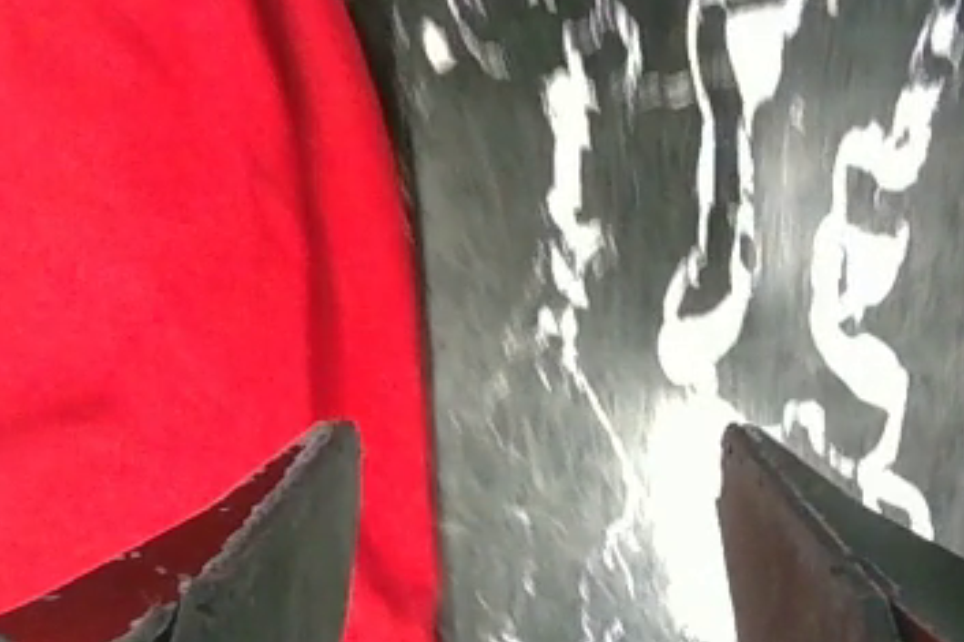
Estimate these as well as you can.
**Looking down the gripper's axis, how far ahead of the tips is the red cloth at <94, 198> in cm? Round it. Just the number.**
11

**left shift needed to align gripper with the red cloth at <94, 198>? True or false?**
true

